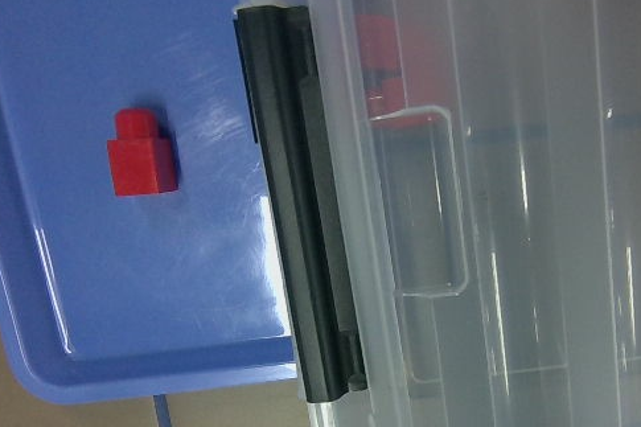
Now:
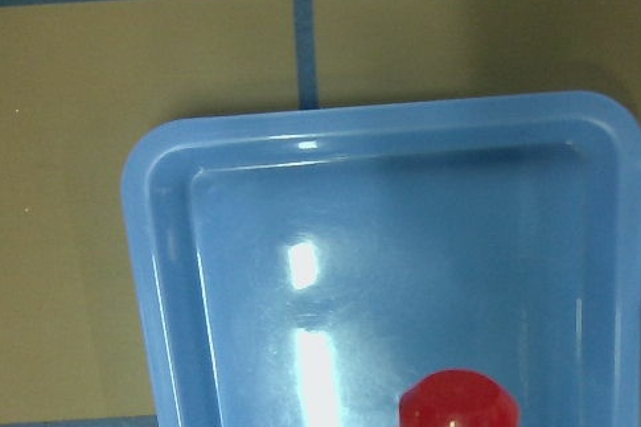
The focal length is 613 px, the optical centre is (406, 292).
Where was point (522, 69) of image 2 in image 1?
out of view
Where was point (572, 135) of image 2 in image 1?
out of view
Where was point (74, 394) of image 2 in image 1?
out of view
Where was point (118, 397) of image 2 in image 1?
out of view
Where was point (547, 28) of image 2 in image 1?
out of view
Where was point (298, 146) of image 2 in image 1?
out of view
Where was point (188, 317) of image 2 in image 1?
out of view
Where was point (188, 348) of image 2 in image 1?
out of view
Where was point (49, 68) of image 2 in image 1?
out of view
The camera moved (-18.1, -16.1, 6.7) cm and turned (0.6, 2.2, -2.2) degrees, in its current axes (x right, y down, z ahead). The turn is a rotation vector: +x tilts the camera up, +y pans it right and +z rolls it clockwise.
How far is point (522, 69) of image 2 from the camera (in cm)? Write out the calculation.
In image 1: out of view, so can't triangulate
Estimated depth: about 32.4 cm
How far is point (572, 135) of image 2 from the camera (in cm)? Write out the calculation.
In image 1: out of view, so can't triangulate
Estimated depth: about 31.3 cm
